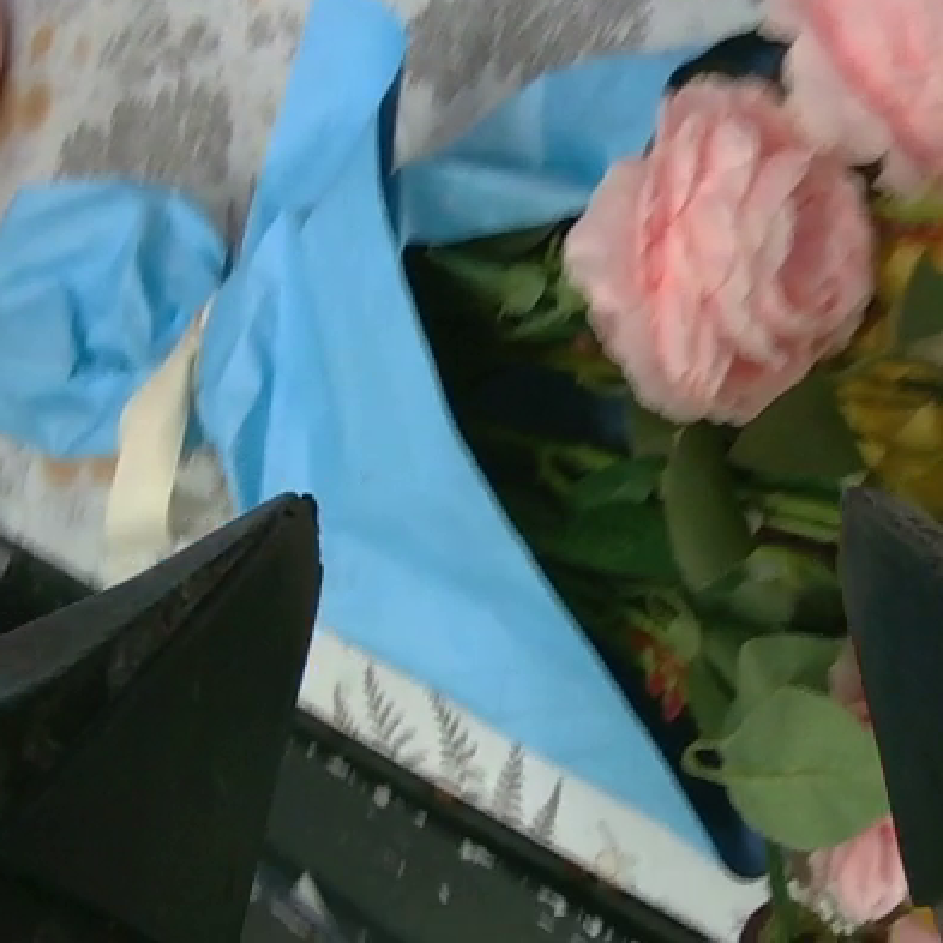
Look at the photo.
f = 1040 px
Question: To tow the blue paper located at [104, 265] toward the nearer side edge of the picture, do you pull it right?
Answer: no

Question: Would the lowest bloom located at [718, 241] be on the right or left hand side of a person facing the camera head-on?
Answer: left

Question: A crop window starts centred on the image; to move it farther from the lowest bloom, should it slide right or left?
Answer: left

